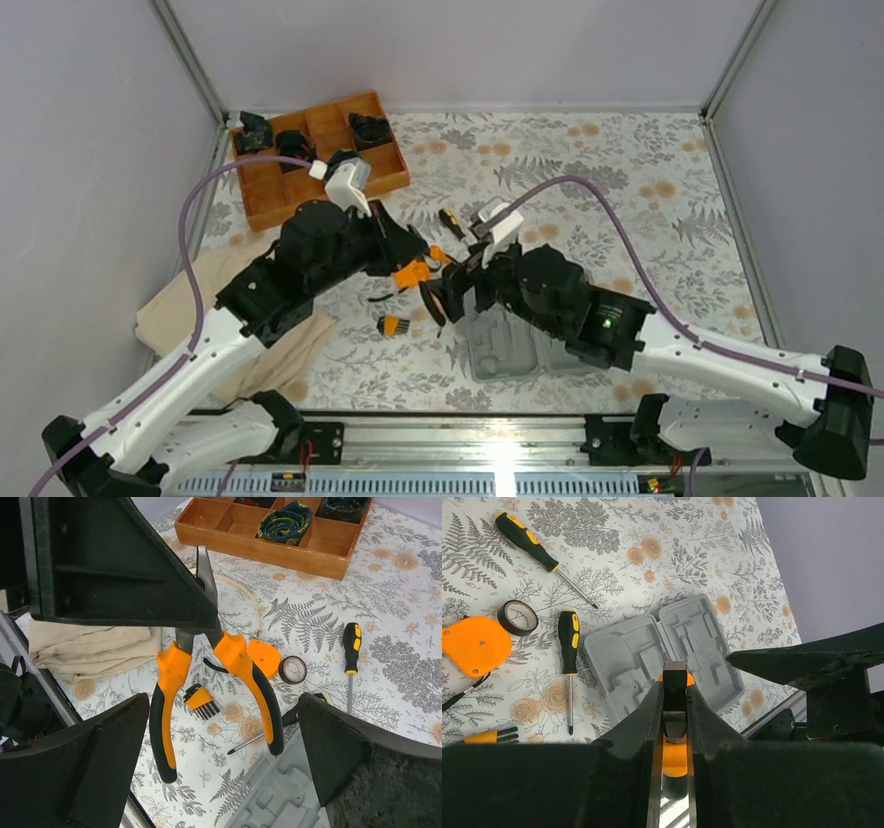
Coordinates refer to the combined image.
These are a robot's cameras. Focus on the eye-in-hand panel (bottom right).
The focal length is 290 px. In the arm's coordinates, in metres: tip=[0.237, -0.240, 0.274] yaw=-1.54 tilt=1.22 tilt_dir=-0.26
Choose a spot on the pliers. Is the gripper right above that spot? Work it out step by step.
Pliers: pixel (674, 759)
Spot straight below the gripper: (542, 709)
Error right in the picture ≈ 0.009 m
Error up in the picture ≈ -0.036 m
Picture right, in the arm's axes = (cos(yaw), sin(yaw)) = (cos(-1.54), sin(-1.54)) = (0.031, -1.000)
Picture up, in the arm's axes = (-sin(yaw), cos(yaw)) = (1.000, 0.031)
Move = error right · picture right + error up · picture up = 0.009 · (0.031, -1.000) + (-0.036) · (1.000, 0.031) = (-0.036, -0.010) m
Target = tip + move = (0.237, -0.240) + (-0.036, -0.010) = (0.201, -0.250) m
Length of the move = √((-0.036)² + (-0.010)²) = 0.037 m
Lined up (within 0.02 m)? 0.037 ≥ 0.02, so no
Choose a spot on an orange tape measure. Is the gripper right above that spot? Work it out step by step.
Orange tape measure: pixel (471, 644)
Spot straight below the gripper: (542, 709)
Error right in the picture ≈ -0.080 m
Error up in the picture ≈ 0.061 m
Picture right, in the arm's axes = (cos(yaw), sin(yaw)) = (cos(-1.54), sin(-1.54)) = (0.031, -1.000)
Picture up, in the arm's axes = (-sin(yaw), cos(yaw)) = (1.000, 0.031)
Move = error right · picture right + error up · picture up = -0.080 · (0.031, -1.000) + 0.061 · (1.000, 0.031) = (0.059, 0.082) m
Target = tip + move = (0.237, -0.240) + (0.059, 0.082) = (0.296, -0.158) m
Length of the move = √(0.059² + 0.082²) = 0.101 m
Lined up (within 0.02 m)? 0.101 ≥ 0.02, so no
